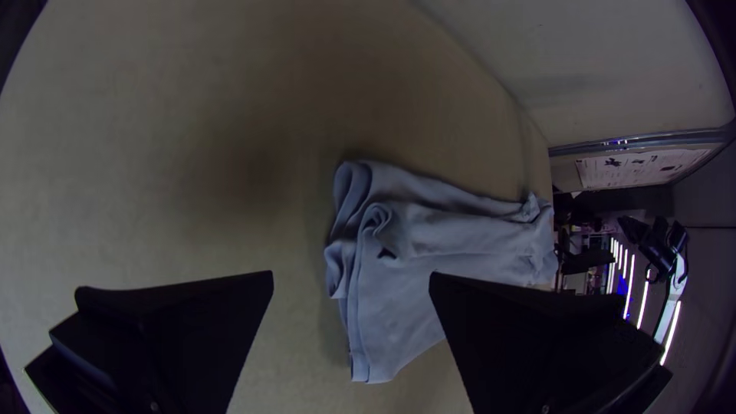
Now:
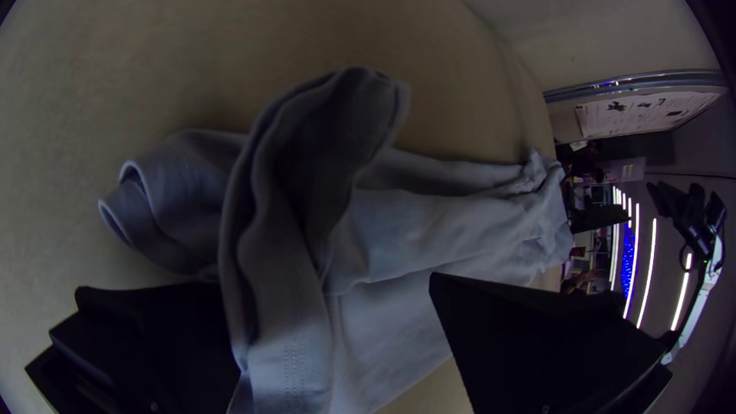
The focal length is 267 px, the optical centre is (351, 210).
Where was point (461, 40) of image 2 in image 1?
[493, 113]
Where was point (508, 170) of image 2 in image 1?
[511, 206]
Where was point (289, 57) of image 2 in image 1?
[427, 129]
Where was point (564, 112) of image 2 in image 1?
[565, 165]
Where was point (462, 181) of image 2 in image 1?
[488, 204]
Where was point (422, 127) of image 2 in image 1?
[471, 172]
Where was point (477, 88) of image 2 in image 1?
[499, 148]
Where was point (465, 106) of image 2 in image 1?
[492, 161]
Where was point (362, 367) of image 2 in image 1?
hidden
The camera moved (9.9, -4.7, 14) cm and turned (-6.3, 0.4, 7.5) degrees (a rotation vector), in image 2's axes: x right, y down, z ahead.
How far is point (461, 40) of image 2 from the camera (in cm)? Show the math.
Same point in image 1: (493, 113)
Lens distortion: too large to triangulate
Depth ≈ 25.7 cm
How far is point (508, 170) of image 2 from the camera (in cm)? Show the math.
Same point in image 1: (511, 206)
Lens distortion: too large to triangulate
Depth ≈ 26.4 cm
